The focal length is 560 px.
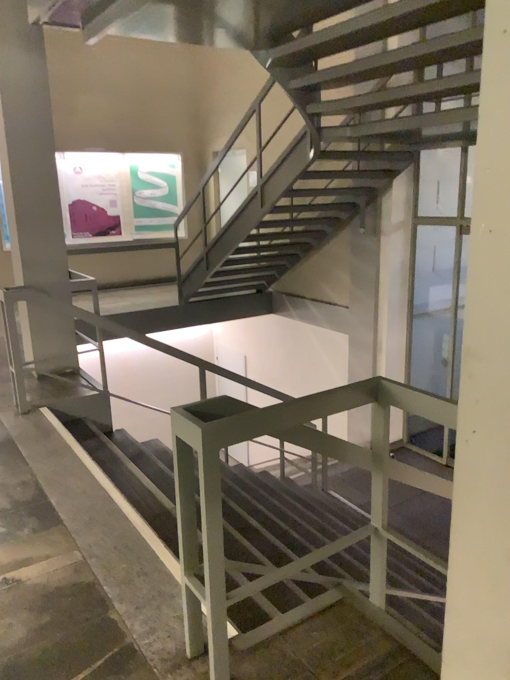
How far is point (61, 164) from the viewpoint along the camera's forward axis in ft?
15.3

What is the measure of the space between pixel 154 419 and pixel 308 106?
290 cm

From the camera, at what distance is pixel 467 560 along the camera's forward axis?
48.0 inches

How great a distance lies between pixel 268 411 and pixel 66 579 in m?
1.25

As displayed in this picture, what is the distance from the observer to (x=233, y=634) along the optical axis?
1.94 meters

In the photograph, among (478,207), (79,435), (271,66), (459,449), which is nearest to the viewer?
(478,207)

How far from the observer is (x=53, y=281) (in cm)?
471

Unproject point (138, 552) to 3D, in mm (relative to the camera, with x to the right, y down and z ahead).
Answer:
(-510, 968, 2477)

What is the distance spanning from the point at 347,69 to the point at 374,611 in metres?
3.49

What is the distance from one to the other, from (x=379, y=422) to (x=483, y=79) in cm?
121

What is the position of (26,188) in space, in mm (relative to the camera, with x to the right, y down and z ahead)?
(-1829, -1158, 4527)

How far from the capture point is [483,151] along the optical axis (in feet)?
3.38

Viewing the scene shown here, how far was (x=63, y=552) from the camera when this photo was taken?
2475 millimetres

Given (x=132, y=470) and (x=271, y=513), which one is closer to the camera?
(x=132, y=470)

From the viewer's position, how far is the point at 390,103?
4117mm

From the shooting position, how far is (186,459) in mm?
1748

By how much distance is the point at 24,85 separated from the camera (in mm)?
4488

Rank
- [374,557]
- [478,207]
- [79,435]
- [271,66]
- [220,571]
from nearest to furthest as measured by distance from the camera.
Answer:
[478,207], [220,571], [374,557], [79,435], [271,66]

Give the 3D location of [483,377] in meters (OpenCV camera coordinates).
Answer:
(0.45, 0.09, 1.09)

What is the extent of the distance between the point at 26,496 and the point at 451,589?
237cm

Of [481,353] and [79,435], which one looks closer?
[481,353]

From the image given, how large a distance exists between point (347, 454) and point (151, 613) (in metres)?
0.95
